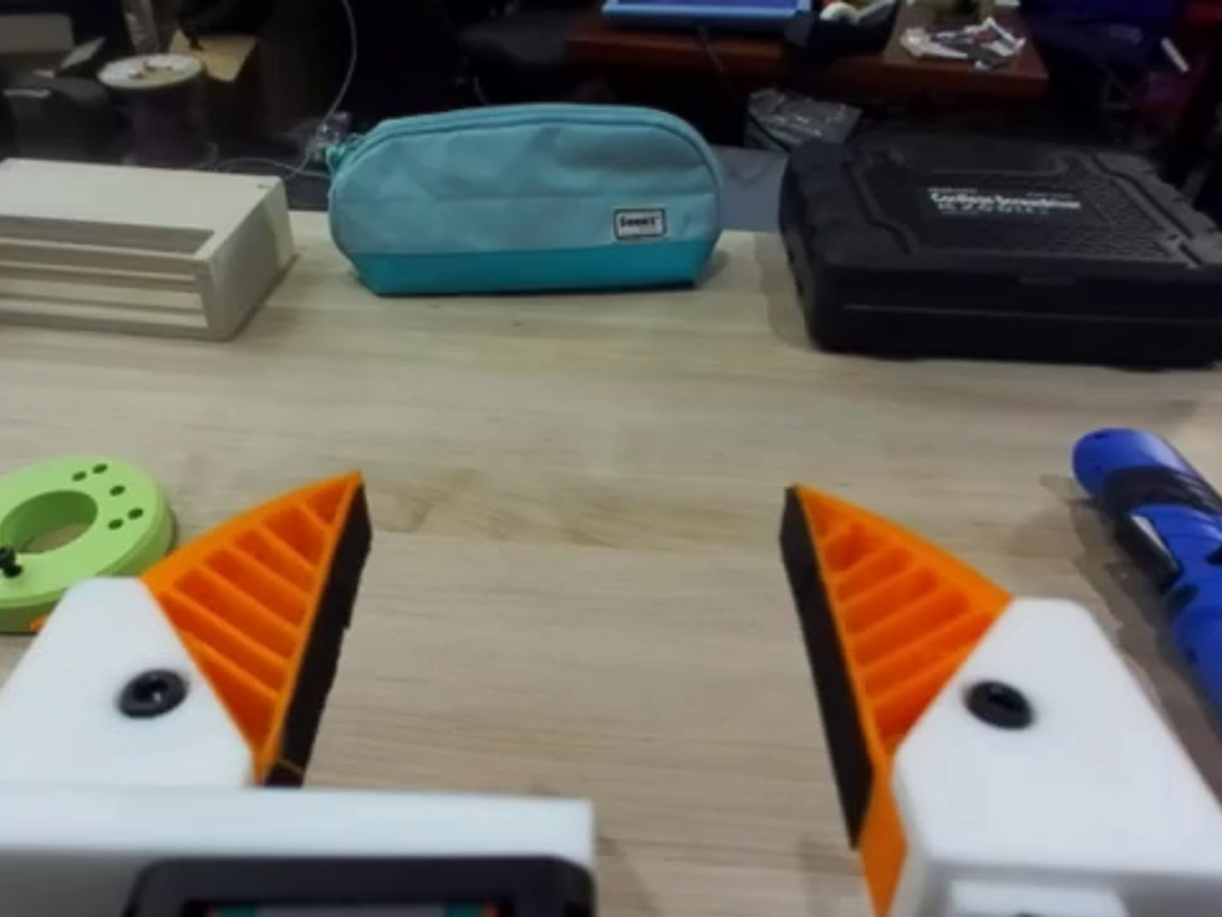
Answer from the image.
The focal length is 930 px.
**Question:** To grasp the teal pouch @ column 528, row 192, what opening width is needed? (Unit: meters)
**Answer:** about 0.107 m

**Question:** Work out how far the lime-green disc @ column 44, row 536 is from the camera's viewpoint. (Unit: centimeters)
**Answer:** about 39.9 cm

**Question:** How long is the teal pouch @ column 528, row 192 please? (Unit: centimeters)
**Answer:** about 23.6 cm

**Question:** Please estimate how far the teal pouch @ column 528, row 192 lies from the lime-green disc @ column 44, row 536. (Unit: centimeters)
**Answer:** about 31.4 cm

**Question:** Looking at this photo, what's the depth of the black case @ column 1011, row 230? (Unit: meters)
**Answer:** about 0.504 m

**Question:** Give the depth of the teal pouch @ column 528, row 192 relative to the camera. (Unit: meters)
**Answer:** about 0.547 m

